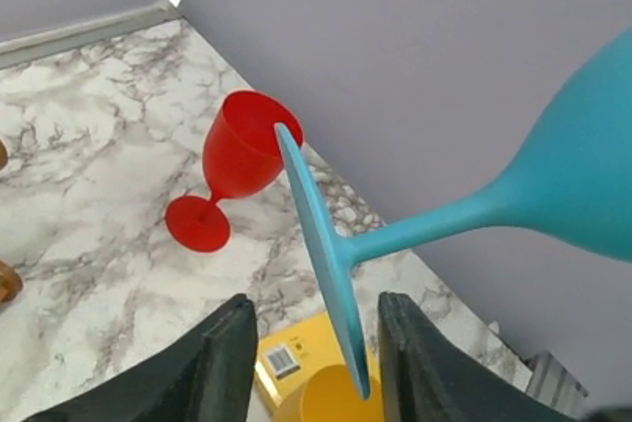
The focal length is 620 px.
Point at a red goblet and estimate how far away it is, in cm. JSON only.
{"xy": [240, 157], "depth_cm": 55.5}
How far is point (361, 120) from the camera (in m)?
0.861
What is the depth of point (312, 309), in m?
0.702
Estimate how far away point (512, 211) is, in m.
0.167
